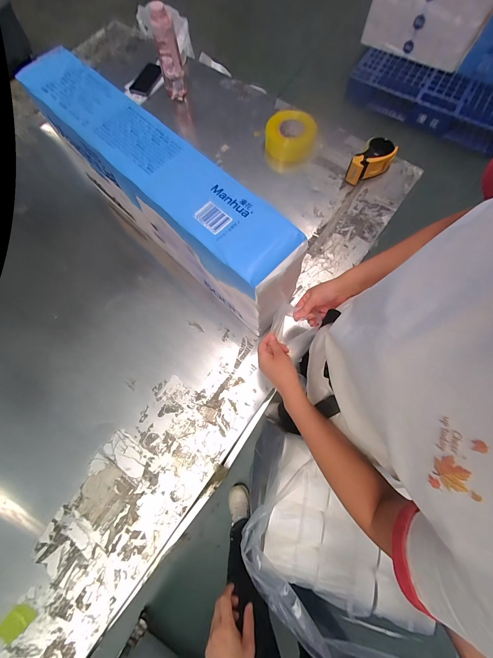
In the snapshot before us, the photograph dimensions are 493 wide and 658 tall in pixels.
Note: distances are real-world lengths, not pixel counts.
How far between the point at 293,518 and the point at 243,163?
1.069 metres

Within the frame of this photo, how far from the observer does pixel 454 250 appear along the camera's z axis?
241 millimetres

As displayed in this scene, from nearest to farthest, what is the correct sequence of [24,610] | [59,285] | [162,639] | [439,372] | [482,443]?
[482,443] < [439,372] < [24,610] < [59,285] < [162,639]

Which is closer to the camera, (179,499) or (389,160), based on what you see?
(179,499)

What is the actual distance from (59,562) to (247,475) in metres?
0.882

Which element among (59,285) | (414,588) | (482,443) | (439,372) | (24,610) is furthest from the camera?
(59,285)

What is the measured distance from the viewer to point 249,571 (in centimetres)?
52.8

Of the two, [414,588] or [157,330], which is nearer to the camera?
[414,588]

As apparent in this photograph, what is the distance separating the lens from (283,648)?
67.1 centimetres

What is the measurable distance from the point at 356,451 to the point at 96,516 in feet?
1.928

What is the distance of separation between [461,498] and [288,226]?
384 millimetres

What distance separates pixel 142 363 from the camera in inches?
27.42

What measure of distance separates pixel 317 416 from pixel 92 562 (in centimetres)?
59.2

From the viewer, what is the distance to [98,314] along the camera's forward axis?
2.393 feet

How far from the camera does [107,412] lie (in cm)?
66.7

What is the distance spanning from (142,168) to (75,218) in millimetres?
544

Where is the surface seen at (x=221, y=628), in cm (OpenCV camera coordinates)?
(-4.4, 52.7, 47.0)

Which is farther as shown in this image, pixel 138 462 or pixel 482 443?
pixel 138 462

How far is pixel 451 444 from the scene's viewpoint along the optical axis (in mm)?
201

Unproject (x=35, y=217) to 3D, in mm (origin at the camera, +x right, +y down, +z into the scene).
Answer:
(-657, -348, 832)

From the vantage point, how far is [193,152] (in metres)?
0.499

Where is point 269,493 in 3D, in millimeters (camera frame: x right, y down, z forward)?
(49, 352, 573)

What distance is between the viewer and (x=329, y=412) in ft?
1.543
